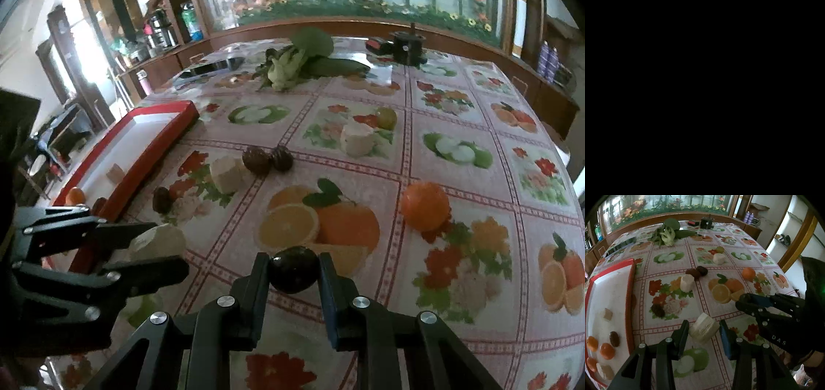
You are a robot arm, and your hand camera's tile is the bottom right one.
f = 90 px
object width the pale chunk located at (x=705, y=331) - 1.3 in
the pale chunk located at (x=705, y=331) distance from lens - 3.8 in
